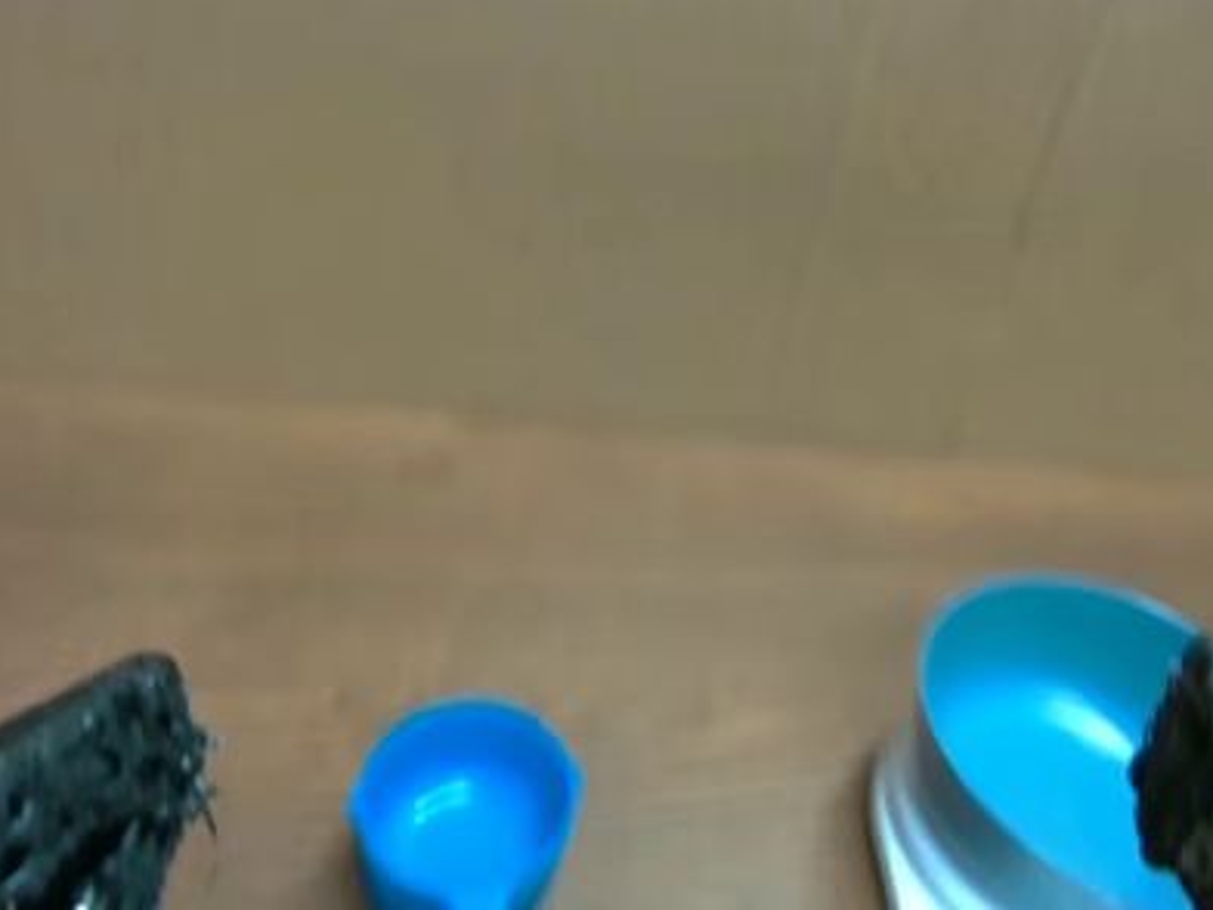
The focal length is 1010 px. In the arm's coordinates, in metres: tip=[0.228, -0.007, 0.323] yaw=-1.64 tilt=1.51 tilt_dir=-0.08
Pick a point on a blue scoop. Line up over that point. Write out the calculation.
Blue scoop: pixel (471, 784)
Where the gripper would land: below the picture
Gap right in the picture ≈ -0.042 m
Gap up in the picture ≈ 0.231 m
Picture right, in the arm's axes = (cos(yaw), sin(yaw)) = (cos(-1.64), sin(-1.64)) = (-0.069, -0.998)
Picture up, in the arm's axes = (-sin(yaw), cos(yaw)) = (0.998, -0.069)
Move = gap right × picture right + gap up × picture up = -0.042 × (-0.069, -0.998) + 0.231 × (0.998, -0.069) = (0.233, 0.026) m
New position = tip + move = (0.228, -0.007) + (0.233, 0.026) = (0.461, 0.019) m
Length of the move = √(0.233² + 0.026²) = 0.234 m
Lined up before the move (within 0.02 m)? 0.234 ≥ 0.02, so no
